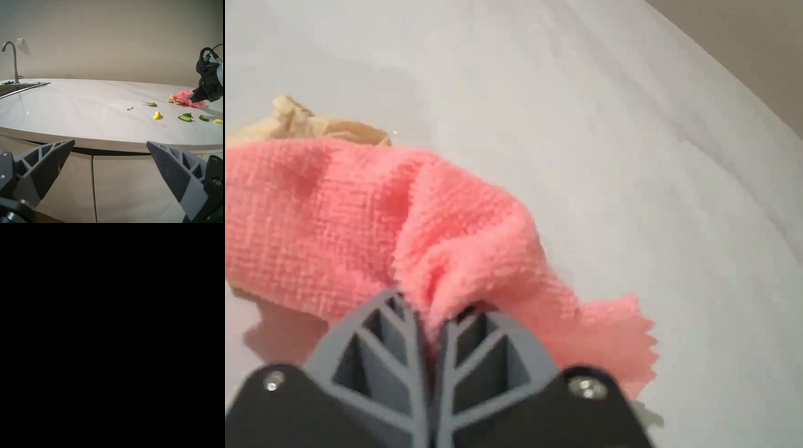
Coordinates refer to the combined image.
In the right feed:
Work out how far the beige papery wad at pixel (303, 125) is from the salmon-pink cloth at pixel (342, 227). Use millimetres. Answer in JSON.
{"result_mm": 39}
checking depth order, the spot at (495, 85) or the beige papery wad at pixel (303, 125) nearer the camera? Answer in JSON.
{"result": "beige papery wad at pixel (303, 125)"}
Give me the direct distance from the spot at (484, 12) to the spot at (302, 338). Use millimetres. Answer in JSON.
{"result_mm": 253}
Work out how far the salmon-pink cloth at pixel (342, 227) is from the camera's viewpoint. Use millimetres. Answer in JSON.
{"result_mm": 112}
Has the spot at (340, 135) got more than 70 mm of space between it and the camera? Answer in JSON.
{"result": true}
